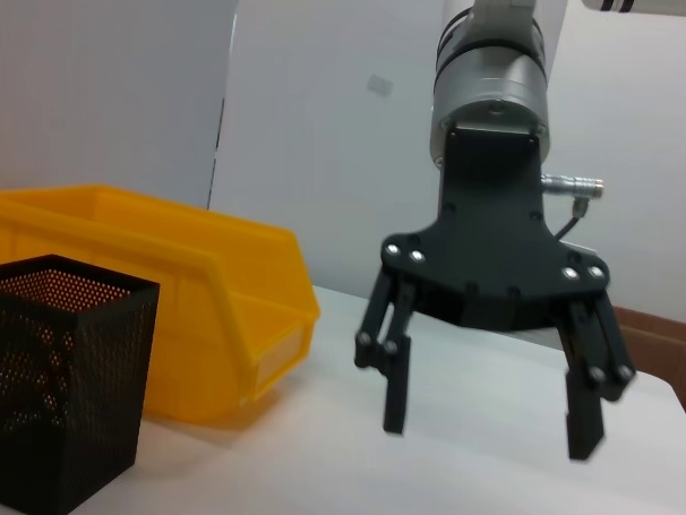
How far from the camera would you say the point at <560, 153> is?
244.9 centimeters.

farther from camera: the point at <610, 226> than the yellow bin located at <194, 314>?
Yes.

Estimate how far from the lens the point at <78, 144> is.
65.0 centimeters.

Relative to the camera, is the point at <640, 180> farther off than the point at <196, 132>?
Yes.

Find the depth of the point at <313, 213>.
92.3 centimeters.

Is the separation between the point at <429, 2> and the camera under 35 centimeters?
No.

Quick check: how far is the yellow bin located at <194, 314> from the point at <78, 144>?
30.1 centimeters.

